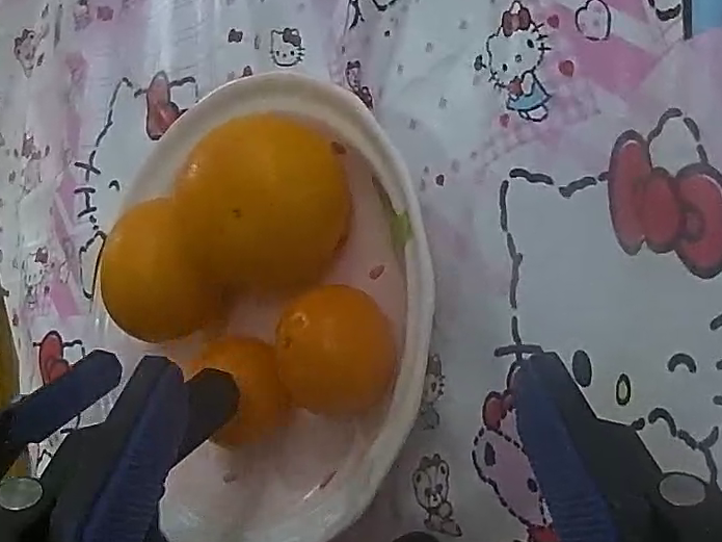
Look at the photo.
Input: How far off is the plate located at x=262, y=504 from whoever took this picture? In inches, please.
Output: The camera is 9.1 inches from the plate located at x=262, y=504.
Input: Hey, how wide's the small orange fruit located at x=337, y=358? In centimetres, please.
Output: 3.9 centimetres, roughly.
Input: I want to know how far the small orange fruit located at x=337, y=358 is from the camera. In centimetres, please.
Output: Roughly 19.8 centimetres from the viewpoint.
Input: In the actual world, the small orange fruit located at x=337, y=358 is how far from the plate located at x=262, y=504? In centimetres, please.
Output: Best guess: 8.3 centimetres.
